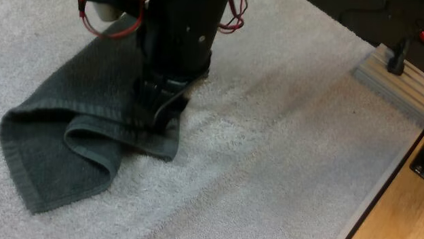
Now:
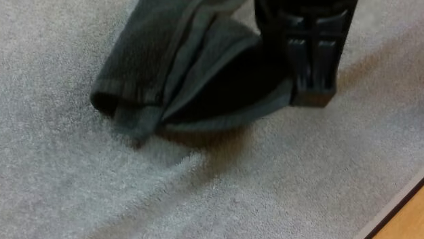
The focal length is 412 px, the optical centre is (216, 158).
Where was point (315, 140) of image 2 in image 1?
[248, 205]
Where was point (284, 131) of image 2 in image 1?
[219, 199]
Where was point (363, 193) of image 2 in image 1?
out of view
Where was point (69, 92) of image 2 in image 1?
out of view
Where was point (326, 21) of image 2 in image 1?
moved
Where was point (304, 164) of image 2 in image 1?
[241, 230]
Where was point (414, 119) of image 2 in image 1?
[335, 176]
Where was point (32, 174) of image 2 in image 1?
out of view
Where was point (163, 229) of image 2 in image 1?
out of view
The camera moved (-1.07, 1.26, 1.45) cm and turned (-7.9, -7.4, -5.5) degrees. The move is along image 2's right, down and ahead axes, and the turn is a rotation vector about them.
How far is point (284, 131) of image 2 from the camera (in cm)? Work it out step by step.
In image 1: (219, 199)
Lens distortion: small
Corrected for the turn = (219, 199) rotated by (7.9, 7.4, 5.5) degrees = (271, 145)
Shift in y = 145 - 131 = 14 px
Pixels from centre = 145 - 158 = -13 px
Depth = (focal length × move down - pixels from centre × move ahead) / shift = (412 × 1.26 - (-13) × 1.45) / 14 = (519.12 - (-18.85)) / 14 = 537.97 / 14 = 38.4 cm
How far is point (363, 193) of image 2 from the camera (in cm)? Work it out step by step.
In image 1: out of view, so can't triangulate
Estimated depth ≈ 38.3 cm
